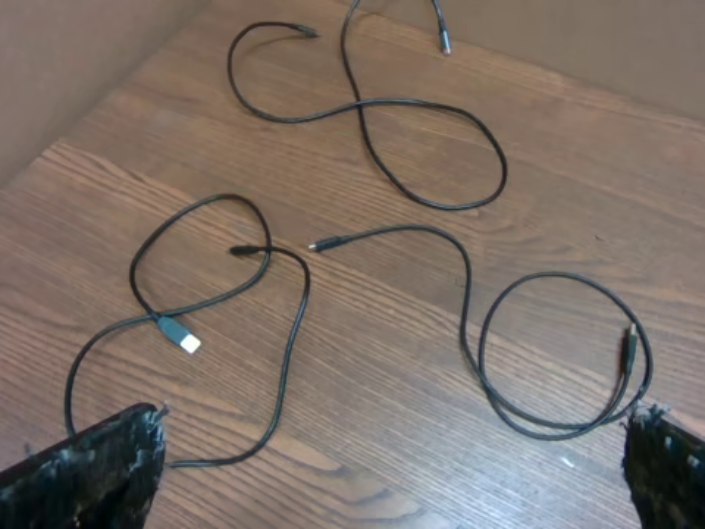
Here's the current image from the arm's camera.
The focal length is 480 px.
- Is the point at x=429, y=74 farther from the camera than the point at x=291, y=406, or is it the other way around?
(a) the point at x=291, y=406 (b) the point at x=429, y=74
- b
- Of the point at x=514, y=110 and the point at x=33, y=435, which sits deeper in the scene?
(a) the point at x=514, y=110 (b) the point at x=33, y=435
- a
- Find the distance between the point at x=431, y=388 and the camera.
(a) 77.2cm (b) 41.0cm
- b
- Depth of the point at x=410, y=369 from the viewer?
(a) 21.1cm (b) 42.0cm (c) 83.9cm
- b
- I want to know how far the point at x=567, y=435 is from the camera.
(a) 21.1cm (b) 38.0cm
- b
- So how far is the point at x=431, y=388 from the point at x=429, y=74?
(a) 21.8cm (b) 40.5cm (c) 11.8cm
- b
